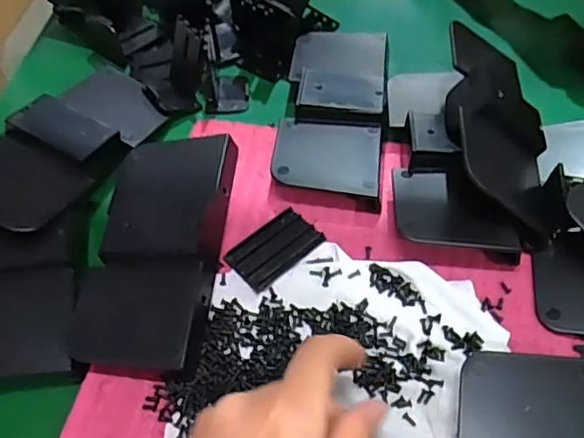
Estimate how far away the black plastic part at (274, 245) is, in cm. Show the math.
Endpoints: (240, 277), (309, 222)
True size ~ 5.4 cm
Size in the image = sqrt((309 - 240)**2 + (277 - 222)**2) = 88 px
Focal length ~ 580 px
Depth = focal length * true size / size in the image = 580 * 5.4 / 88 = 35.6 cm
